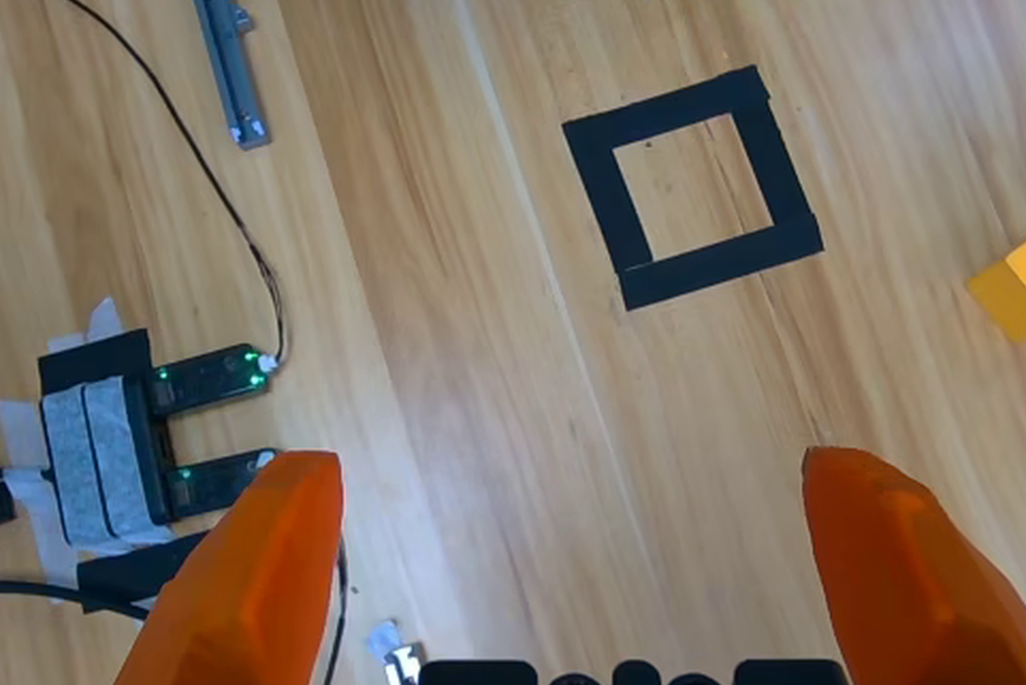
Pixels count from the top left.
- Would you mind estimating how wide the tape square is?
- 10.1 centimeters
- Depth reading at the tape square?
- 41.5 centimeters
